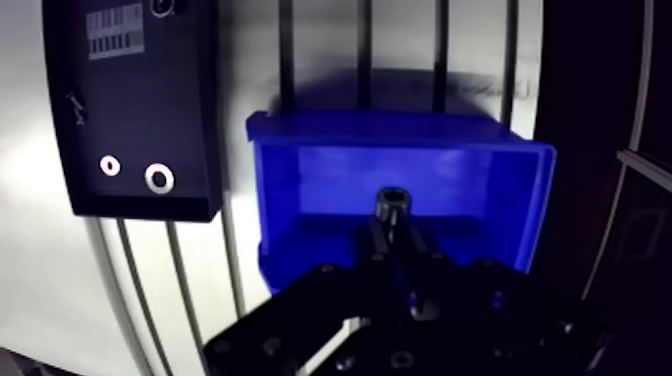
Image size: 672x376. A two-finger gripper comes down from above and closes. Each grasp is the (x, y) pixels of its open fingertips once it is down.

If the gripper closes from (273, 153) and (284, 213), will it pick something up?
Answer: No

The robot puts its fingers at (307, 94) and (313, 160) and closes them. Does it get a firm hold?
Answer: Yes

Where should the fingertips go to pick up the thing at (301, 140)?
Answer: [[303, 104], [303, 152]]

